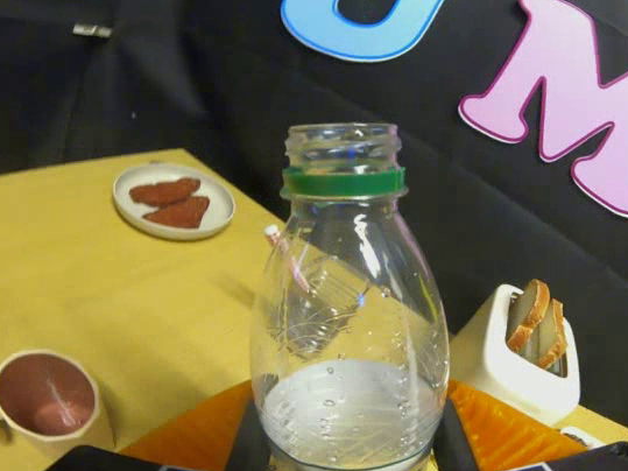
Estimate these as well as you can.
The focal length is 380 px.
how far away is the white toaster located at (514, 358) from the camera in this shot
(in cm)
Approximately 27 centimetres.
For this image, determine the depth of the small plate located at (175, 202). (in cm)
Approximately 61 centimetres.
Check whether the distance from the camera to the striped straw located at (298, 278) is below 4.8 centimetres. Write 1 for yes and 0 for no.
0
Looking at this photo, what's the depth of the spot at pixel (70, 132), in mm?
Approximately 913 millimetres.
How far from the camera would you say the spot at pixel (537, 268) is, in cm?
Approximately 54 centimetres.
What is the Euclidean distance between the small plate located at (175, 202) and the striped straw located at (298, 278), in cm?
Approximately 57 centimetres.
